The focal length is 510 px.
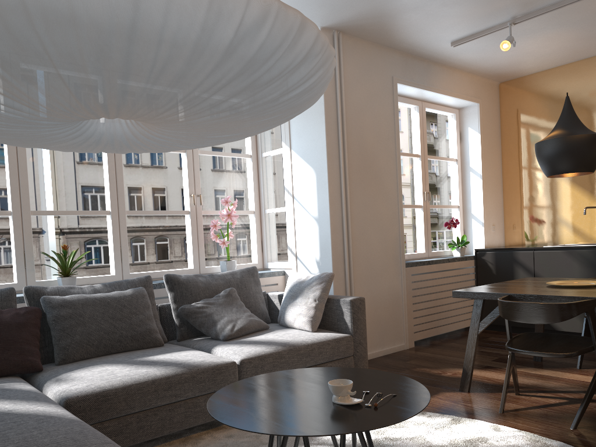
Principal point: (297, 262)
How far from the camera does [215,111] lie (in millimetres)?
1498

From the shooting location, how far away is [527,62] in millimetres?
5317

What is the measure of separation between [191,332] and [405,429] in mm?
1615

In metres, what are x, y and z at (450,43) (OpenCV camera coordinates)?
(1.38, -1.98, 4.65)

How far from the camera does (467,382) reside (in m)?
3.45

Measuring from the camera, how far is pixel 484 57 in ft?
16.7

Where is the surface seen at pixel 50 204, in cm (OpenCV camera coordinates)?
(-1240, -289, 2583)

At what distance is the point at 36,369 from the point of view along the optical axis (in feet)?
9.18

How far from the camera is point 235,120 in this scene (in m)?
1.62

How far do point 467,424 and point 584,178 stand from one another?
3.71 m

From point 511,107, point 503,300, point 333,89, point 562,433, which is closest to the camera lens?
point 562,433

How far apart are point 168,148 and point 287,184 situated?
2.69m

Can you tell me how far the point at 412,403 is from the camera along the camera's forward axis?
1.83 m

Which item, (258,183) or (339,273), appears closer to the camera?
(339,273)

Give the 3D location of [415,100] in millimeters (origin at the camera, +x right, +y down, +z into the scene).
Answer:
(1220, -1683, 5353)

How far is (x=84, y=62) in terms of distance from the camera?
1.15 meters

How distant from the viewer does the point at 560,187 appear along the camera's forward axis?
556 centimetres

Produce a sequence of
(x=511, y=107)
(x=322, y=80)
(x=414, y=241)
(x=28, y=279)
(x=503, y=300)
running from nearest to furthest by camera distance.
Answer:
(x=322, y=80), (x=503, y=300), (x=28, y=279), (x=511, y=107), (x=414, y=241)

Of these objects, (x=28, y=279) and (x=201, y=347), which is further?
(x=28, y=279)

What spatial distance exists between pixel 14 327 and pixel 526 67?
536cm

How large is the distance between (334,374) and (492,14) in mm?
3364

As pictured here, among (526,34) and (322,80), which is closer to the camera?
(322,80)

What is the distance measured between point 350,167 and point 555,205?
2.66 metres
